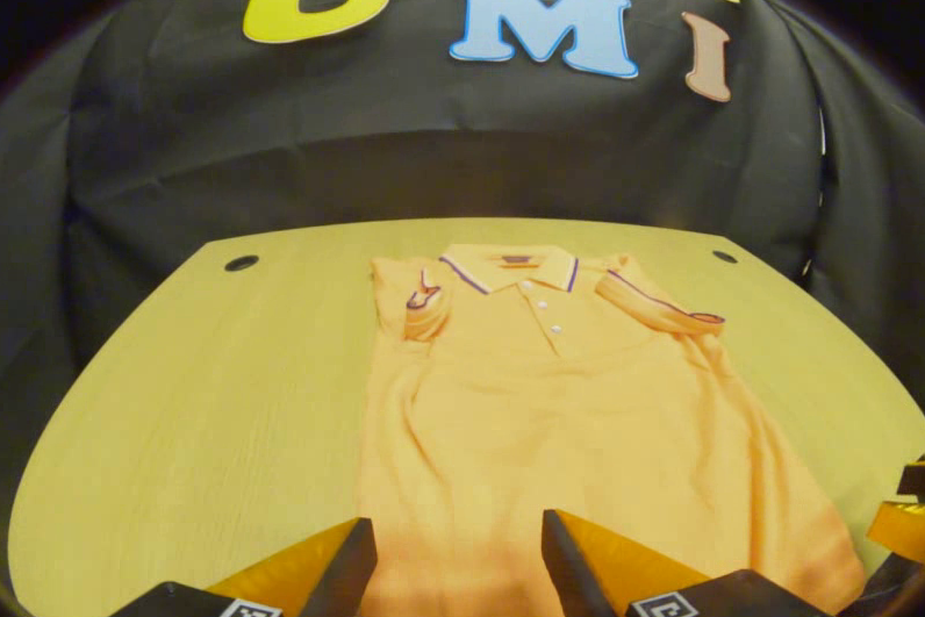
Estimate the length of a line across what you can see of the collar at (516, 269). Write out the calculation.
Actual size ≈ 15.6 cm
Edges: (453, 268), (576, 270)
Apparent size = √((576 − 453)² + (270 − 268)²) = 123 px
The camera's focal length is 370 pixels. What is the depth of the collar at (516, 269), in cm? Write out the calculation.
Depth = focal length × actual size ÷ apparent size = 370 × 15.6 ÷ 123 = 46.9 cm
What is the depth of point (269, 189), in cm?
59.9
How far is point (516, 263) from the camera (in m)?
0.460
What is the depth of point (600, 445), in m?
0.238
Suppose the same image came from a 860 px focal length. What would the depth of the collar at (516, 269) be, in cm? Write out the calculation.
Depth = focal length × actual size ÷ apparent size = 860 × 15.6 ÷ 123 = 109.1 cm
